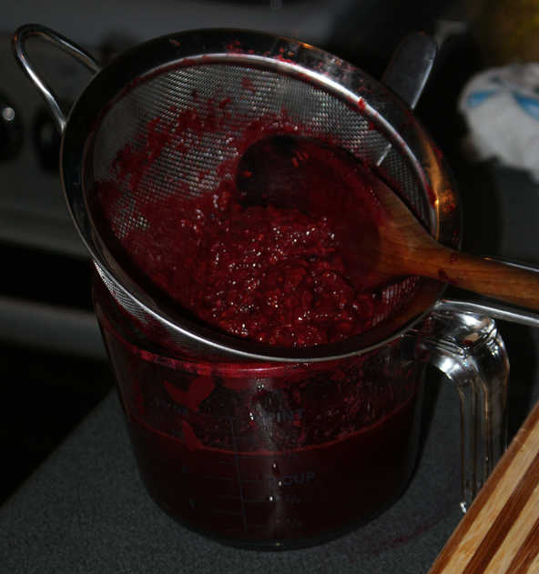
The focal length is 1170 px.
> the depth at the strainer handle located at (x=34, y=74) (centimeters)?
50.5 cm
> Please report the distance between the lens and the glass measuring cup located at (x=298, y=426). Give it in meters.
0.488 m
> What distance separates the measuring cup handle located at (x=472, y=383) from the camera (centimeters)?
49.6 cm
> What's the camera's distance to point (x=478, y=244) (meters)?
0.740 m
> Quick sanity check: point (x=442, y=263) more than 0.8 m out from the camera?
no
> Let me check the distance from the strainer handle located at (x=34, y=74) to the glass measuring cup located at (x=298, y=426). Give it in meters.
0.189 m
